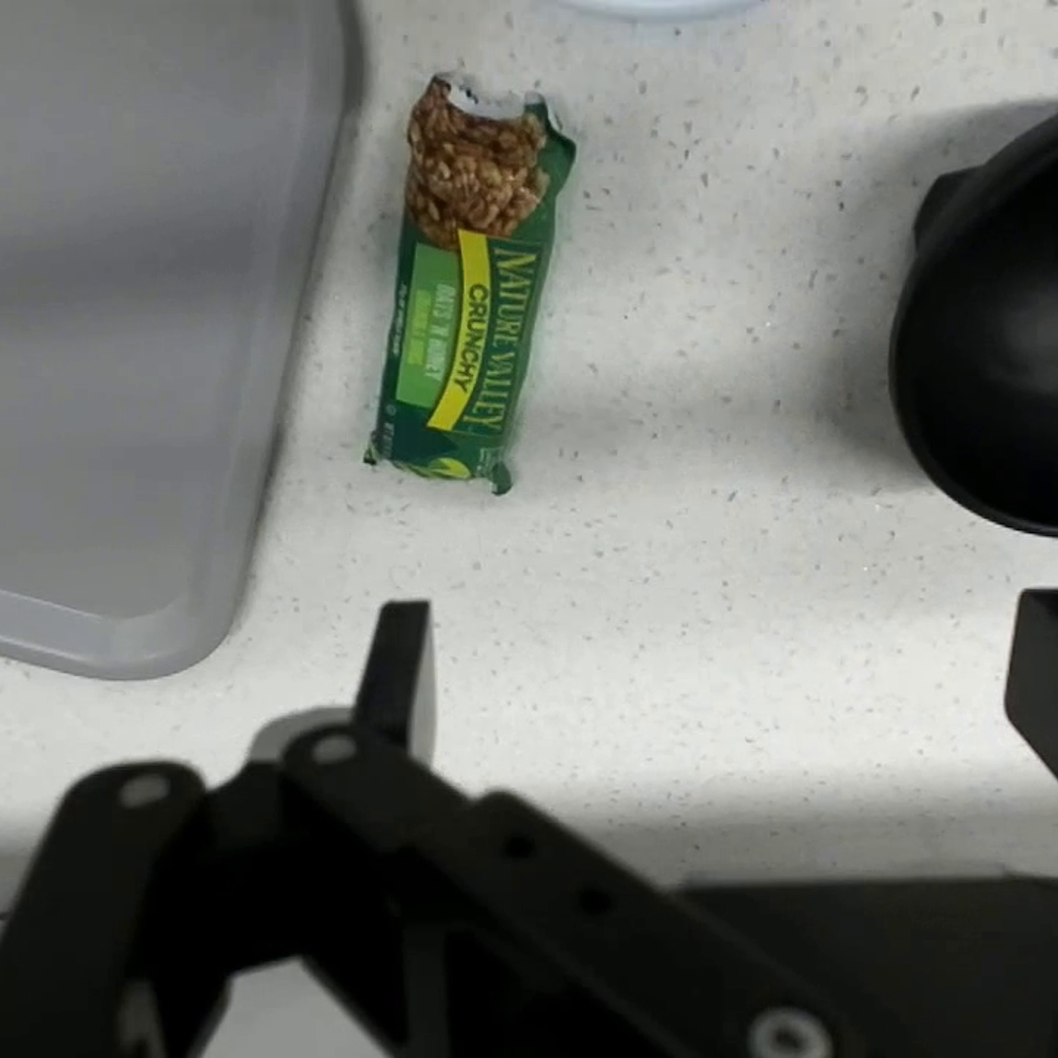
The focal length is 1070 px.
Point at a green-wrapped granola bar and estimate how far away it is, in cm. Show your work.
Location: (494, 156)
Endpoints: (398, 271), (538, 298)
Apparent span = sqrt((538 - 398)**2 + (298 - 271)**2) = 143 px
Real span ~ 4.0 cm
Depth = focal length * real span / apparent span = 1070 * 4.0 / 143 = 29.9 cm
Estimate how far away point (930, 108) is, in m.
0.29
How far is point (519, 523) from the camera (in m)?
0.39
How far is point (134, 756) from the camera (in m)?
0.48
